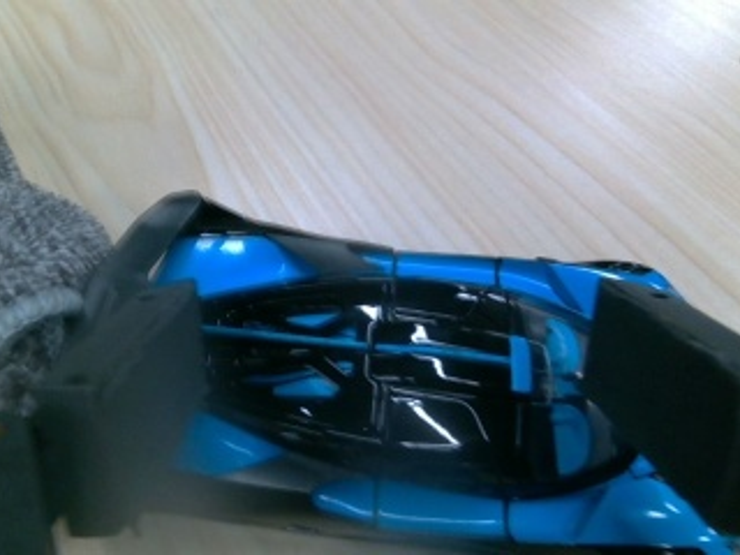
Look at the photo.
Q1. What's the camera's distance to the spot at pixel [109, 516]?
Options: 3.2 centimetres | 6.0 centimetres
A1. 6.0 centimetres

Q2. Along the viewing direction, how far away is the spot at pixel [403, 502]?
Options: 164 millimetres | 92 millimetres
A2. 92 millimetres

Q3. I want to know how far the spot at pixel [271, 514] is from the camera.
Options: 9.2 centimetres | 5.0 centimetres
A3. 9.2 centimetres

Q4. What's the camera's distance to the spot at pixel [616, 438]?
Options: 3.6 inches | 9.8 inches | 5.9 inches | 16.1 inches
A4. 3.6 inches

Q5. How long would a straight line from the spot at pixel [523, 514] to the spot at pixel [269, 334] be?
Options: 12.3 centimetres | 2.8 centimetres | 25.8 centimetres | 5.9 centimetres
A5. 5.9 centimetres

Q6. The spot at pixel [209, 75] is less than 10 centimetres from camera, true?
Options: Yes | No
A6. No

